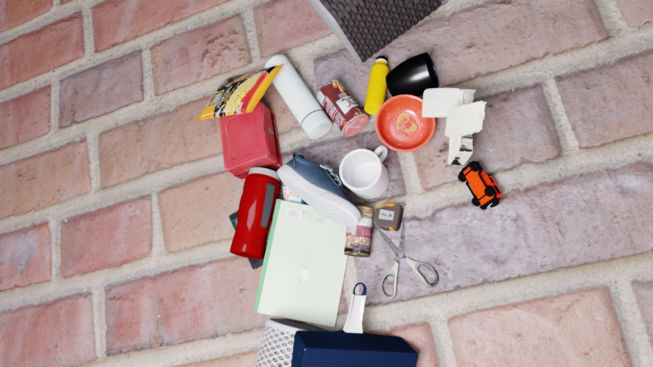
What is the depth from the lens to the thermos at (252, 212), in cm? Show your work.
Edges: (267, 168), (245, 257)
Physical size across the view ≈ 20.9 cm
Size in the image = √((267 - 245)² + (257 - 168)²) = 92 px
Focal length ≈ 470 px
Distance = focal length × physical size / size in the image = 470 × 20.9 / 92 = 106.8 cm
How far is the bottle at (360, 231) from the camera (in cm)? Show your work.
Edges: (362, 205), (356, 256)
Physical size across the view ≈ 11.1 cm
Size in the image = √((362 - 356)² + (256 - 205)²) = 51 px
Distance = focal length × physical size / size in the image = 470 × 11.1 / 51 = 102.3 cm
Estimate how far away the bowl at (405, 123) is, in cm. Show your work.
Edges: (375, 122), (435, 122)
Physical size across the view ≈ 13.5 cm
Size in the image = 435 - 375 = 60 px
Distance = focal length × physical size / size in the image = 470 × 13.5 / 60 = 105.8 cm
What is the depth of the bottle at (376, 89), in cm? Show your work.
Edges: (382, 56), (372, 115)
Physical size across the view ≈ 13.8 cm
Size in the image = √((382 - 372)² + (115 - 56)²) = 60 px
Distance = focal length × physical size / size in the image = 470 × 13.8 / 60 = 108.1 cm
